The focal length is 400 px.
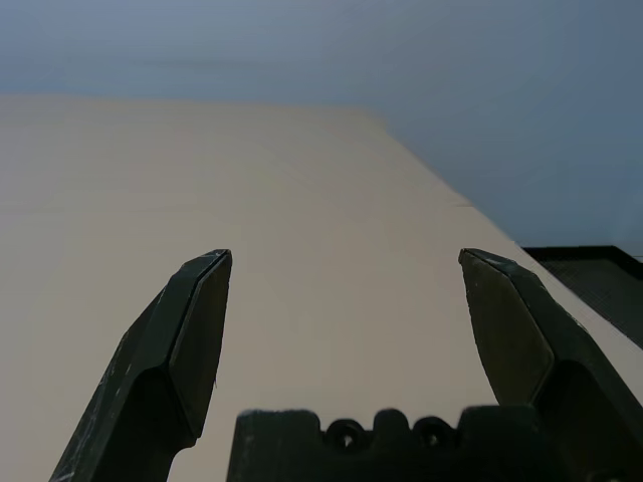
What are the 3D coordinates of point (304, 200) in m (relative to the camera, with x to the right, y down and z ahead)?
(-0.013, -0.051, 0.487)

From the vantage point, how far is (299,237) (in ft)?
1.328

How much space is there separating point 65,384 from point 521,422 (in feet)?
0.818

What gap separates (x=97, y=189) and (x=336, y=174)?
0.310 m

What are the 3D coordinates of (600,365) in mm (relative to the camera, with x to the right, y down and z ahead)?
(54, 23, 74)

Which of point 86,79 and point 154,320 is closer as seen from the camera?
point 154,320

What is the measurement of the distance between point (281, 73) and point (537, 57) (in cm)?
59.1

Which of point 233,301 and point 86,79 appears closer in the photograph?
point 233,301

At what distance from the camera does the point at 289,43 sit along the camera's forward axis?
2.539 feet

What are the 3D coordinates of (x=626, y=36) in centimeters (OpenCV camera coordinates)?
(72.6, -47.9, 91.5)

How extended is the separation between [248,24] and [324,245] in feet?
1.835

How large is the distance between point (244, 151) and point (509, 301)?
1.880 ft

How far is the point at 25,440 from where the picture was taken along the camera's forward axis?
19.7cm

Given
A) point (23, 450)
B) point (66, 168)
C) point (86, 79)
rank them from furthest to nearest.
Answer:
point (86, 79)
point (66, 168)
point (23, 450)

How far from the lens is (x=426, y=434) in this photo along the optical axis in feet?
0.206

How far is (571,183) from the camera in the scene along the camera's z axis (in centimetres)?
113.2

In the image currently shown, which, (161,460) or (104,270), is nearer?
(161,460)

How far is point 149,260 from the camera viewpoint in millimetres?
349

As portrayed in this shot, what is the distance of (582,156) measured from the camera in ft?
3.567

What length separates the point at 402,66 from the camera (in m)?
0.842

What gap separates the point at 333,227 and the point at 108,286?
223 millimetres

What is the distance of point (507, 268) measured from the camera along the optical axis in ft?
0.328

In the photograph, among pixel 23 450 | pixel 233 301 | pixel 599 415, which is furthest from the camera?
pixel 233 301
